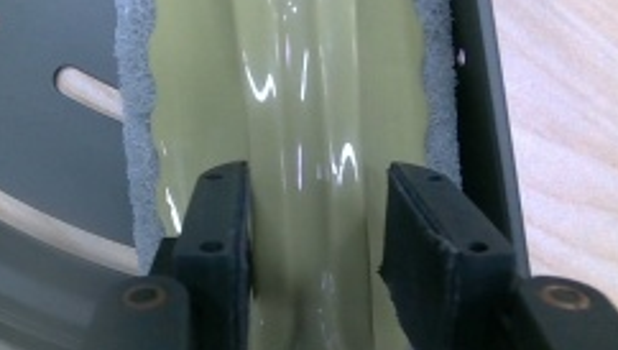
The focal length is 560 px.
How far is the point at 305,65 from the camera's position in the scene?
94 millimetres

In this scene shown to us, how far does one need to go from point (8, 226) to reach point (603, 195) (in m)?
0.171

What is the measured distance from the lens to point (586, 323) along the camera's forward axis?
67 millimetres

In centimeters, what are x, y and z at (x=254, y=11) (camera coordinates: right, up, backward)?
(-0.9, 2.7, -9.2)

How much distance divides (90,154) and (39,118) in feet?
0.056

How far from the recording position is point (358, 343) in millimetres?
101

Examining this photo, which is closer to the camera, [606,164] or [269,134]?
[269,134]

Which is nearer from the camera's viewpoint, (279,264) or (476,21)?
(279,264)

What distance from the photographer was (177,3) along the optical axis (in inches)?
4.05

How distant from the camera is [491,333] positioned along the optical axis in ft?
0.255

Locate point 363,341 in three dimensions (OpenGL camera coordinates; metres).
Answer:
(0.010, -0.030, -0.102)

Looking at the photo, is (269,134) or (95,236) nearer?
(269,134)

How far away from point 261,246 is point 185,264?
1.01 inches

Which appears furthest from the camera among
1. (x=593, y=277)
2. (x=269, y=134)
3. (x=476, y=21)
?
(x=593, y=277)

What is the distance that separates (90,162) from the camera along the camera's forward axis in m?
0.151

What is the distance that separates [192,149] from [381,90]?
1.57 inches

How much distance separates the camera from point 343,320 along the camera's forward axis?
0.100m

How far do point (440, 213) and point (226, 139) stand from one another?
1.73 inches

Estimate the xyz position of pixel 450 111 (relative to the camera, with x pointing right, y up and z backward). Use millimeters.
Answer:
(31, 14, -127)

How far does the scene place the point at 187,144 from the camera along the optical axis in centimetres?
10.9

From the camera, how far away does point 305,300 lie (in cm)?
9.8

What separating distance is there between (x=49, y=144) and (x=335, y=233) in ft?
0.309

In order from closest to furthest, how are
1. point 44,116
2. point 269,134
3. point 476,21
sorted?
point 269,134 → point 476,21 → point 44,116
